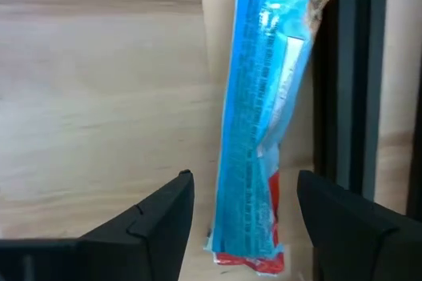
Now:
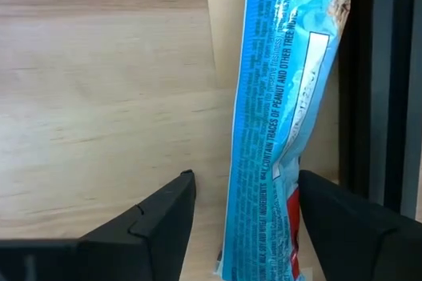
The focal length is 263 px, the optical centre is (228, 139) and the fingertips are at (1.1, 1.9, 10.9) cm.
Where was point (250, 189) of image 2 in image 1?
[238, 167]
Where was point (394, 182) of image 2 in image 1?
[357, 165]
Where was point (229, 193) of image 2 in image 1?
[219, 171]
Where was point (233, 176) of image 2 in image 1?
[223, 157]
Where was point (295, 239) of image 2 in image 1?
[275, 211]
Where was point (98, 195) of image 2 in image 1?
[99, 178]
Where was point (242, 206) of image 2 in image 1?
[230, 183]
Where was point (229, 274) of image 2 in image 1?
[218, 245]
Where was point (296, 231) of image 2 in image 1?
[277, 205]
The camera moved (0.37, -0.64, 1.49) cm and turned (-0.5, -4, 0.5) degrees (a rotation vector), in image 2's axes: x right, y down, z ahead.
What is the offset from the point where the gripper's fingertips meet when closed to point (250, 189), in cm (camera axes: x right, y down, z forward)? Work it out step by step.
In image 1: (238, 167)
Lens distortion: small
With the camera's turn undone = (238, 167) rotated by (0.5, 4, -0.5) degrees = (257, 165)
Shift in y = 165 - 189 = -24 px
Pixels from centre = 165 - 139 = 26 px
Depth = (focal length * move down - pixels from centre * move ahead) / shift = (263 * (-0.64) - 26 * 1.49) / (-24) = (-168.32 - 38.74) / (-24) = -207.06 / (-24) = 8.6 cm
Right of the camera = (x - centre x) * depth / focal length = (250 - 228) * 8.6 / 263 = 0.7 cm
Down from the camera = (y - centre y) * depth / focal length = (189 - 139) * 8.6 / 263 = 1.6 cm
Offset = (right, down, depth) - fingertips = (0.7, 1.6, 8.6) - (1.1, 1.9, 10.9) = (-0.4, -0.3, -2.3) cm
Would closing now pinch that exact spot? yes
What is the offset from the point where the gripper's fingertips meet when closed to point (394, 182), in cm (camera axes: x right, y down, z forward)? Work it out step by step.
In image 1: (357, 165)
Lens distortion: small
With the camera's turn undone = (357, 165) rotated by (0.5, 4, -0.5) degrees = (381, 162)
Shift in y = 162 - 182 = -20 px
Pixels from centre = 162 - 139 = 23 px
Depth = (focal length * move down - pixels from centre * move ahead) / shift = (263 * (-0.64) - 23 * 1.49) / (-20) = (-168.32 - 34.27) / (-20) = -202.59 / (-20) = 10.1 cm
Right of the camera = (x - centre x) * depth / focal length = (394 - 228) * 10.1 / 263 = 6.4 cm
Down from the camera = (y - centre y) * depth / focal length = (182 - 139) * 10.1 / 263 = 1.7 cm
Offset = (right, down, depth) - fingertips = (6.4, 1.7, 10.1) - (1.1, 1.9, 10.9) = (5.3, -0.2, -0.8) cm
Would closing now pinch that exact spot? no
